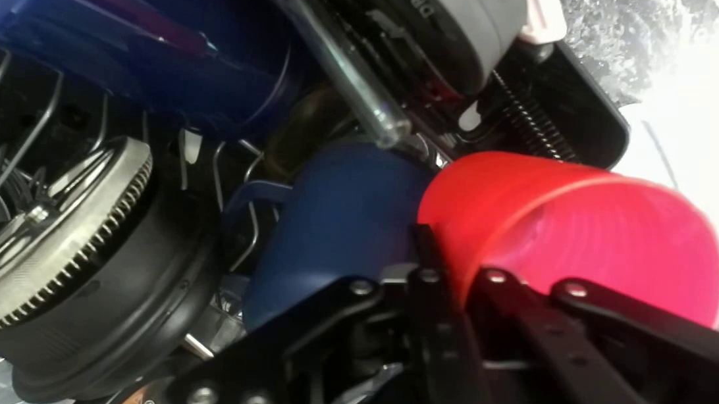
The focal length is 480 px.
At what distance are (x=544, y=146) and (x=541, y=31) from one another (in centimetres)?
9.3

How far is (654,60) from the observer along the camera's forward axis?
1.223 feet

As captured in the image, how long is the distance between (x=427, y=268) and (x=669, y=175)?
0.385 meters

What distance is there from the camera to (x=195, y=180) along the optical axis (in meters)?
0.268

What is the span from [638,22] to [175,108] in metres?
0.333

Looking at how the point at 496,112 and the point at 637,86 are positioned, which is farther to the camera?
the point at 637,86

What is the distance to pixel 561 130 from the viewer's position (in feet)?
0.751

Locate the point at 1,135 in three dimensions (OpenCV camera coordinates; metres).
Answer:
(-0.221, -0.041, 0.295)

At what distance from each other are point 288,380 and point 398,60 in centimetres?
10.5

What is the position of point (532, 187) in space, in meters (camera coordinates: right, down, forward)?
(0.048, -0.004, 0.135)

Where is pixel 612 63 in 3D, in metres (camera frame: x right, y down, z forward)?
(0.192, -0.105, 0.369)

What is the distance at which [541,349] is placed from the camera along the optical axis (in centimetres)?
9.2

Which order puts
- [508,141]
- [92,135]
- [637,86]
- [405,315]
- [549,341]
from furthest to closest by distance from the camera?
[637,86], [92,135], [508,141], [405,315], [549,341]

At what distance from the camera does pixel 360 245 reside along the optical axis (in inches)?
7.59

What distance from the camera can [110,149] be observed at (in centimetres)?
19.5

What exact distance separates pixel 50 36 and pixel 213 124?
0.279 ft

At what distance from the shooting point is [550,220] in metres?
0.192

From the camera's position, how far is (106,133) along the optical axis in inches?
12.15

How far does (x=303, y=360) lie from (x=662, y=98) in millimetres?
404

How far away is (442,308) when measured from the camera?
106 millimetres

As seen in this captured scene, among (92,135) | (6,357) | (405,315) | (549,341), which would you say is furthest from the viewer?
(92,135)

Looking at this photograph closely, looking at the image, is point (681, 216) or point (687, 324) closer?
point (687, 324)

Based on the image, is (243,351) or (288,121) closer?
(243,351)
